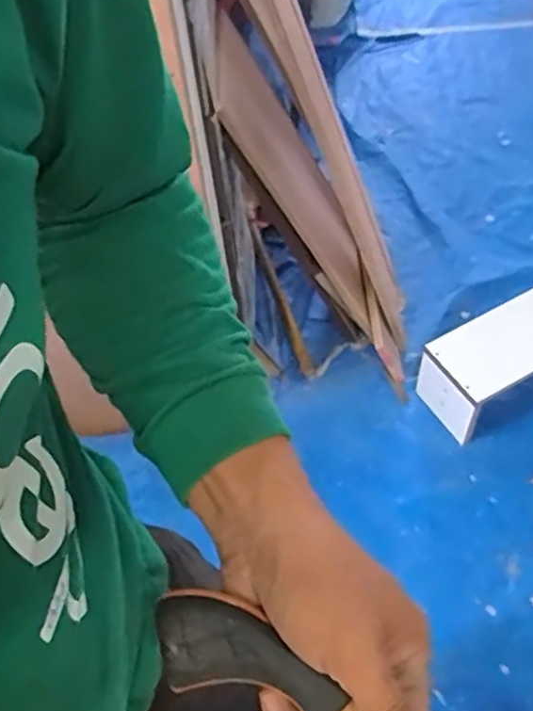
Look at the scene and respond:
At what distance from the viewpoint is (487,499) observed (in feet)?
4.959

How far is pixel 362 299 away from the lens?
162.2 centimetres

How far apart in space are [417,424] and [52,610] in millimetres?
1431

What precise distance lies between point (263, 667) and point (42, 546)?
4.79 inches

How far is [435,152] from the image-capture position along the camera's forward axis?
2.160 metres

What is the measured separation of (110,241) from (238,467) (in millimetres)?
136

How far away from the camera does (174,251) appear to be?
0.385m

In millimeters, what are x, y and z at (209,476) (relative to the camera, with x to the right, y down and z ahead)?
(-29, 63, 358)

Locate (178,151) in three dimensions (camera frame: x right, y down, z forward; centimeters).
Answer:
(-4.7, -10.8, 38.8)

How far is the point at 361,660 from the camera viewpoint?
0.973 ft

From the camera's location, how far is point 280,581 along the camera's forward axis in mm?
311

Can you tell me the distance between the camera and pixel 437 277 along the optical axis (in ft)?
6.310

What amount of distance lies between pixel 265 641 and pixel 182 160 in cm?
25.5

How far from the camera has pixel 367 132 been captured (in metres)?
2.265

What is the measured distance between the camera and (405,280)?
1.940 m

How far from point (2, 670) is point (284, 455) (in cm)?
16.0

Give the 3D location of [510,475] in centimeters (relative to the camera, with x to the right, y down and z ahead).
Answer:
(54.9, 27.0, 153.2)

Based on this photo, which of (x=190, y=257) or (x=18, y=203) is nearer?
(x=18, y=203)

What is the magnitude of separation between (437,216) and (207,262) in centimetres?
176.4
